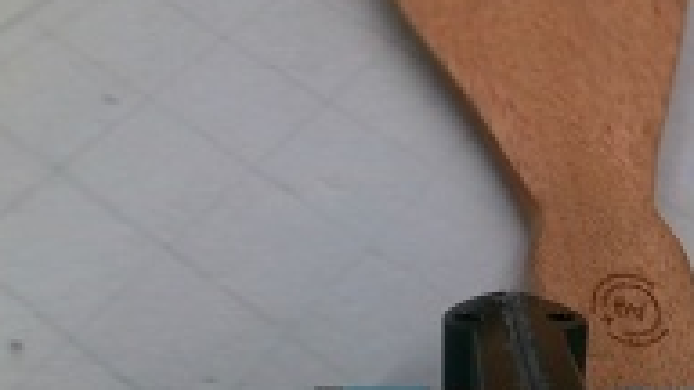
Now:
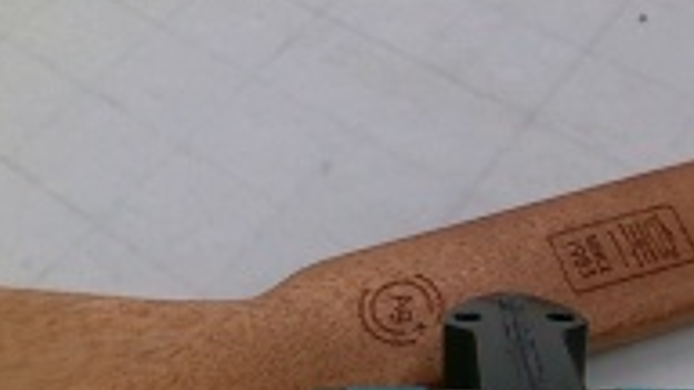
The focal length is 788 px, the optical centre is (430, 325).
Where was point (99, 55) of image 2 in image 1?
[263, 131]
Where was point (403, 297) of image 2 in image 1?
moved
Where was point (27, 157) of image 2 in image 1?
[194, 246]
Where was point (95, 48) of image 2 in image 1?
[257, 122]
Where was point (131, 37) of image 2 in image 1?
[297, 113]
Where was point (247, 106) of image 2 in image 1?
[437, 205]
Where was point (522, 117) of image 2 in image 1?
out of view
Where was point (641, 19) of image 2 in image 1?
out of view
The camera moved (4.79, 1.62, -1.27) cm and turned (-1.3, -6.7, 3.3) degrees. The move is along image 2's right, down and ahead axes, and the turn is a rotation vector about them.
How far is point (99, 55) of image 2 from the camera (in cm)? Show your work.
Same point in image 1: (263, 131)
Lens distortion: small
With the camera's turn undone = (263, 131) rotated by (1.3, 6.7, -3.3) degrees = (345, 123)
Shift in x = 345 - 99 = 246 px
Pixels from centre = 345 - 430 = -85 px
Depth = (focal length · move right - pixels from centre · move ahead) / shift = (788 · 4.79 - (-85) · (-1.27)) / 246 = (3774.52 - 107.95) / 246 = 3666.57 / 246 = 14.9 cm
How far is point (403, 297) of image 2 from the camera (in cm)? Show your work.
Same point in image 1: it moved, so can't triangulate
Depth by eye ≈ 10.0 cm
